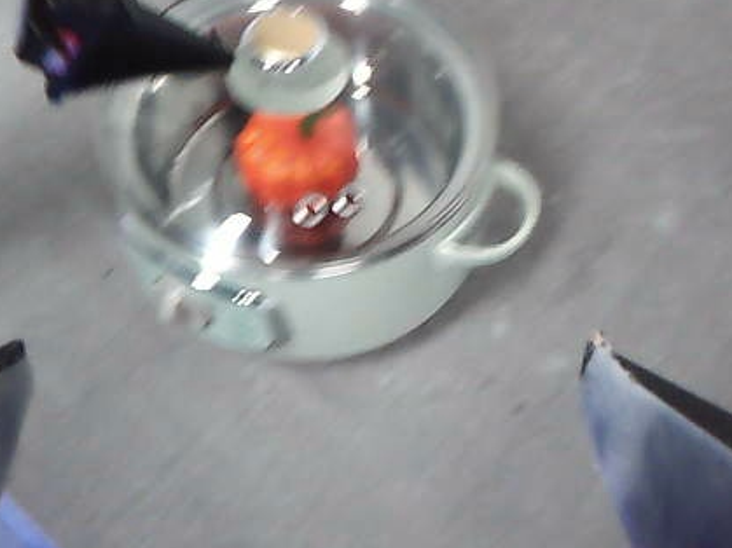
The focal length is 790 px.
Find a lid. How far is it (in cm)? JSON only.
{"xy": [343, 135], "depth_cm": 49.7}
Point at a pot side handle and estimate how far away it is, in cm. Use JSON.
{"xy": [514, 178], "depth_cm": 45.7}
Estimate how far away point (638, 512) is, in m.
0.113
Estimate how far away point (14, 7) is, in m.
0.733
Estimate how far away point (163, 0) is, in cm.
72.1
